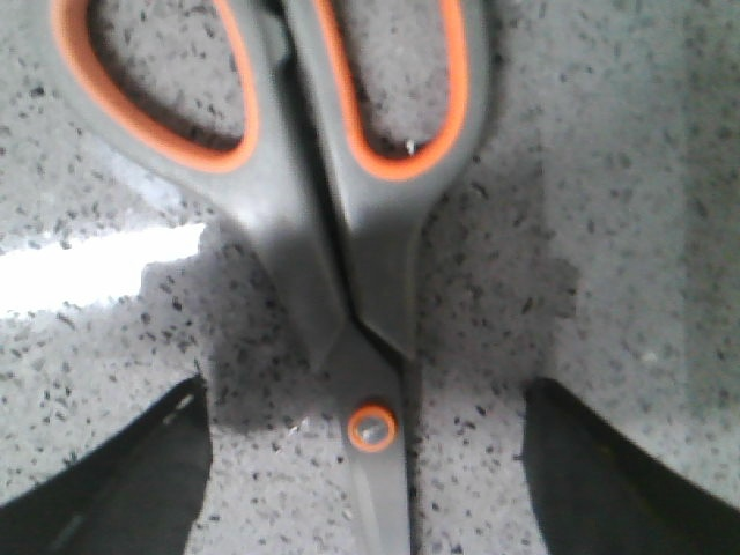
lens-to-scissors at (x=337, y=231) distance = 11 centimetres
the spot at pixel (x=474, y=214) vs the spot at pixel (x=112, y=472) nearer = the spot at pixel (x=112, y=472)
distance from camera to the spot at pixel (x=414, y=347) = 12 centimetres
nearest to cam (the spot at pixel (x=478, y=31)|the spot at pixel (x=245, y=457)) = the spot at pixel (x=478, y=31)
depth at the orange pivot at (x=372, y=427) = 12 centimetres
the spot at pixel (x=389, y=391) observed depth = 12 centimetres
the spot at pixel (x=152, y=174) depth value = 12 centimetres
